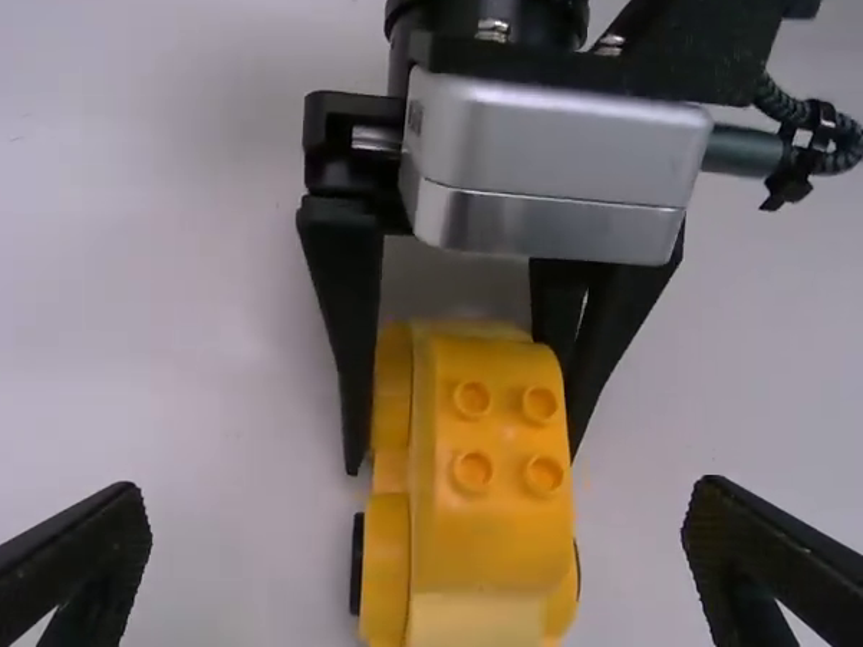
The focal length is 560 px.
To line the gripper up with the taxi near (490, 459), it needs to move 1.6 centimeters to the right.
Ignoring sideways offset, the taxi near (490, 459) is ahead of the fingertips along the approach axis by 2.9 centimeters.
